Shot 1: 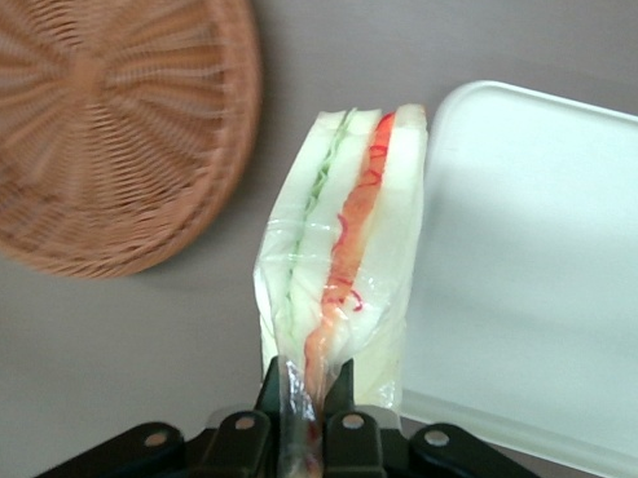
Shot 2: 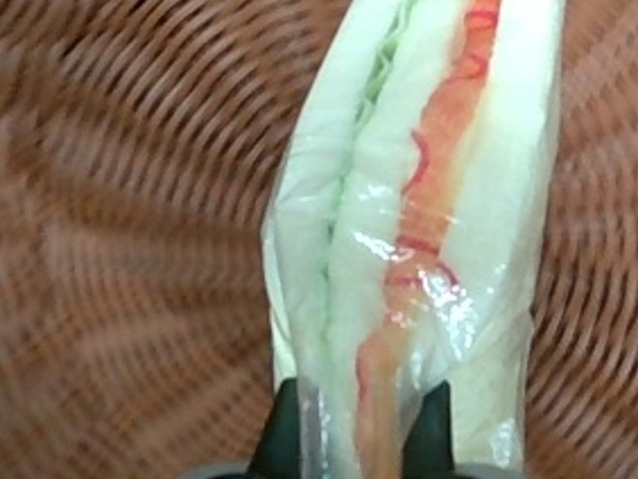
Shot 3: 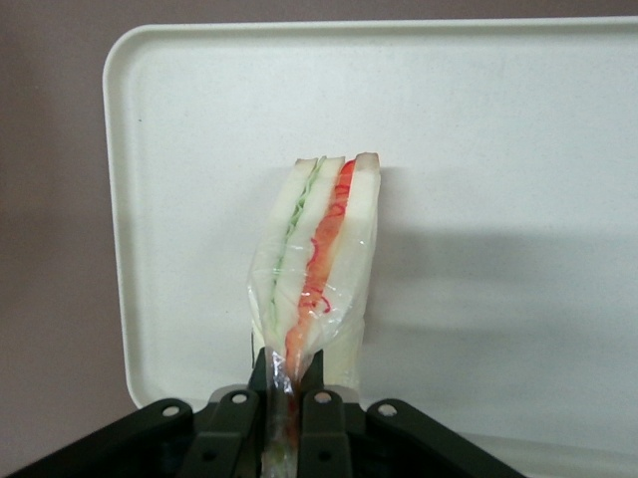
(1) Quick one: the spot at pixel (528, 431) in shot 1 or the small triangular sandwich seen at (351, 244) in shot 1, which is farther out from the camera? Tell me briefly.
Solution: The farther one is the spot at pixel (528, 431) in shot 1.
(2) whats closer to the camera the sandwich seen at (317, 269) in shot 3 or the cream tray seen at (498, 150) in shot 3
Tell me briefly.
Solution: Should be the sandwich.
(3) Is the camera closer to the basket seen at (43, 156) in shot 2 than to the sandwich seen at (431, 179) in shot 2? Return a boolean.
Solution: false
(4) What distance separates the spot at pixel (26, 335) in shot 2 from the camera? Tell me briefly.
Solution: I'd estimate 28.3 centimeters.
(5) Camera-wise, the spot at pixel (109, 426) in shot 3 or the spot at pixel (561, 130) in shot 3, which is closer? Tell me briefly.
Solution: The spot at pixel (109, 426) in shot 3, by the look of it.
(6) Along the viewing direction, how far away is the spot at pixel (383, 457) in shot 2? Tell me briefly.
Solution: I'd say 14.6 centimeters.
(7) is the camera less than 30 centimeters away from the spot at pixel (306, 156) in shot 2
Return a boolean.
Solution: true
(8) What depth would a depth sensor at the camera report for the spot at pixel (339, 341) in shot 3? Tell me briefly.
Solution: Maybe 16.9 centimeters.
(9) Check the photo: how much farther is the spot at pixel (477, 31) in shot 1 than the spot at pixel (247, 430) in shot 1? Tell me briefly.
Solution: Just about 21.2 centimeters.
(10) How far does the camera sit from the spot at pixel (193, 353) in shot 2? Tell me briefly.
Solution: Around 28.0 centimeters.
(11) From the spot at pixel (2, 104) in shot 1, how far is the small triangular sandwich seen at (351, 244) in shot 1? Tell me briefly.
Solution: Looks like 37.3 centimeters.
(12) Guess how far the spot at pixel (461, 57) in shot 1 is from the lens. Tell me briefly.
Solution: The depth is 33.5 centimeters.
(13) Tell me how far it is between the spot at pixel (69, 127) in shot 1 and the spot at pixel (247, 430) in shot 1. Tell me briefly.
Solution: Straight line: 36.4 centimeters.
